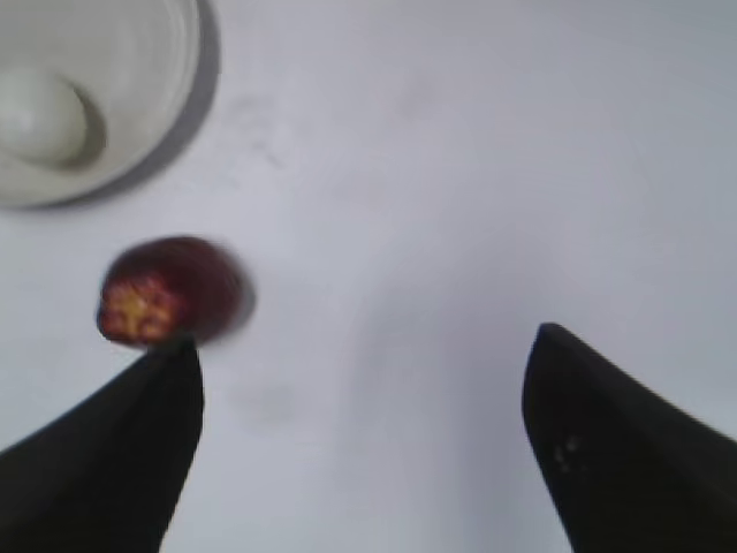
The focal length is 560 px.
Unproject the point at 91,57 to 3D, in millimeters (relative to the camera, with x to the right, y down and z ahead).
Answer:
(-172, -122, 351)

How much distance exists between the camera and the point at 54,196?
33.0 cm

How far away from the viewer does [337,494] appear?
376 mm

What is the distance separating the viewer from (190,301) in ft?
0.97

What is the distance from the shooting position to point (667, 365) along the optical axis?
39.1 centimetres

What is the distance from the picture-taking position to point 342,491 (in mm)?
376

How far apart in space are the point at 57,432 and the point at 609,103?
38.3 cm

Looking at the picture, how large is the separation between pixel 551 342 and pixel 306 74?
30.1 centimetres

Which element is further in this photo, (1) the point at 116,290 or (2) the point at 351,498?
(2) the point at 351,498

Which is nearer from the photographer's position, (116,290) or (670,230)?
(116,290)

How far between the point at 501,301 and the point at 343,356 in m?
0.11

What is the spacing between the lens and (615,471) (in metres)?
0.08

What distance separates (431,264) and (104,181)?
207 mm

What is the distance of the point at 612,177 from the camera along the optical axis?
383 millimetres

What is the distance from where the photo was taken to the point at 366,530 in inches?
14.87

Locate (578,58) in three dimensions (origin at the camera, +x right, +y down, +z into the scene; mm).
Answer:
(138, -131, 378)

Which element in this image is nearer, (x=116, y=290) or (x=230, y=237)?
(x=116, y=290)
